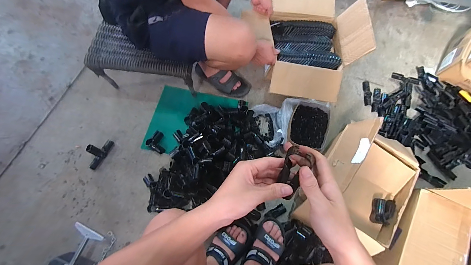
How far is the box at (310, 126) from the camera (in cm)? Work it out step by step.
Opposite edges: (315, 104), (302, 145)
True size ~ 18.4 cm
Apparent size = sqrt((315 - 302)**2 + (145 - 104)**2) = 43 px
Focal length ~ 210 px
Distance from the camera = focal length * true size / apparent size = 210 * 18.4 / 43 = 89.9 cm
